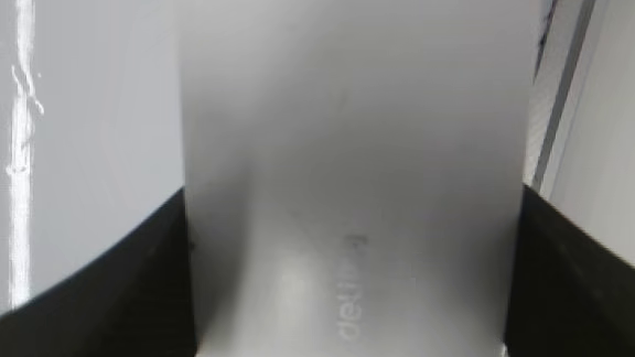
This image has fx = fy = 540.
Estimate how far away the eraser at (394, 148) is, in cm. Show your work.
True span ≈ 6.2 cm
Edges: (183, 148), (524, 148)
Span in pixels = 524 - 183 = 341 px
Depth = focal length × true span / span in pixels = 540 × 6.2 / 341 = 9.8 cm
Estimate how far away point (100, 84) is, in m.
0.218
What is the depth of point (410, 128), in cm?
9.6
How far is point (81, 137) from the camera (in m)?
0.224
